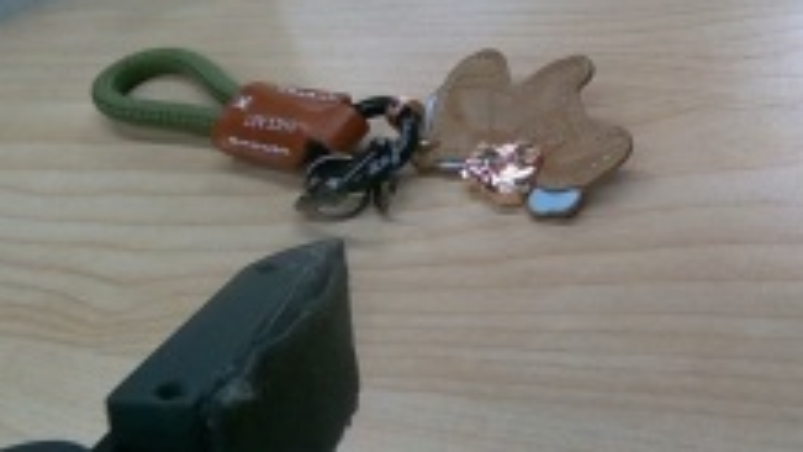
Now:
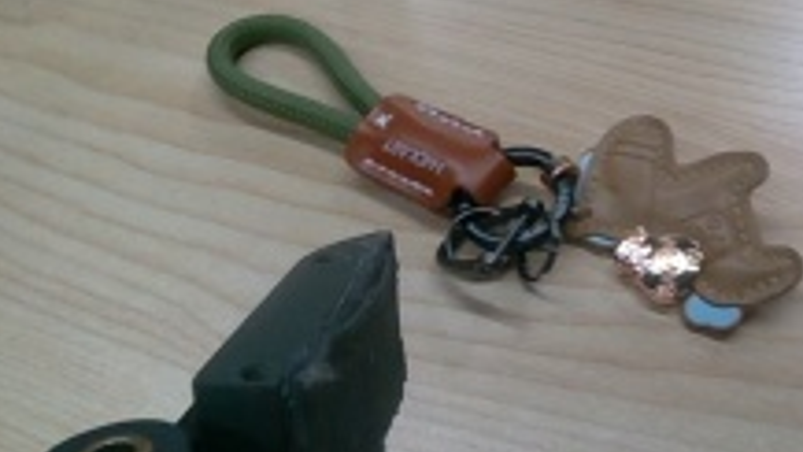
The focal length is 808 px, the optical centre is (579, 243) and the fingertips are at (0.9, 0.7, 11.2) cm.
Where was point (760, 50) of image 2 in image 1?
out of view
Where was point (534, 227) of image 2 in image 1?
[381, 161]
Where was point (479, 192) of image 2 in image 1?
[332, 143]
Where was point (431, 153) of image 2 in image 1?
[286, 119]
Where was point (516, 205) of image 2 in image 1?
[366, 148]
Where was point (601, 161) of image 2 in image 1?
[445, 98]
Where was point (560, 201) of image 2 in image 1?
[404, 135]
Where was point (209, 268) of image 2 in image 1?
[91, 259]
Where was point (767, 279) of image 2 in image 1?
[600, 158]
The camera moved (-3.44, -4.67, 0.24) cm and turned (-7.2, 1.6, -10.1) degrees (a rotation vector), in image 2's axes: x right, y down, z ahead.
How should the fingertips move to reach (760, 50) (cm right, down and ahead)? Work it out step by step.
In image 1: out of view, so can't triangulate
Depth ~ 22.6 cm
Right of the camera = (x - centre x) * depth / focal length = (760 - 579) * 22.6 / 808 = 5.1 cm
Down from the camera = (y - centre y) * depth / focal length = (50 - 243) * 22.6 / 808 = -5.4 cm
From the fingertips = (right, down, depth) - fingertips = (5.1, -5.4, 22.6) - (0.9, 0.7, 11.2) = (4.2, -6.1, 11.4) cm
Would the fingertips close on that exact spot? no
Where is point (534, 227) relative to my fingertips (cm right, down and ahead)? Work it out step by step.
In image 1: (381, 161)
Lens distortion: small
Without the rotation = (381, 161) rotated by (7.2, -1.6, 10.1) degrees = (379, 19)
Shift in y = 19 - 227 = -208 px
Pixels from centre = 19 - 243 = -224 px
Depth = (focal length * move down - pixels from centre * move ahead) / shift = (808 * (-4.67) - (-224) * 0.24) / (-208) = (-3773.36 - (-53.76)) / (-208) = -3719.6 / (-208) = 17.9 cm
Right of the camera = (x - centre x) * depth / focal length = (534 - 579) * 17.9 / 808 = -1.0 cm
Down from the camera = (y - centre y) * depth / focal length = (227 - 243) * 17.9 / 808 = -0.4 cm
From the fingertips = (right, down, depth) - fingertips = (-1.0, -0.4, 17.9) - (0.9, 0.7, 11.2) = (-1.9, -1.1, 6.7) cm
Would the fingertips close on that exact spot? no
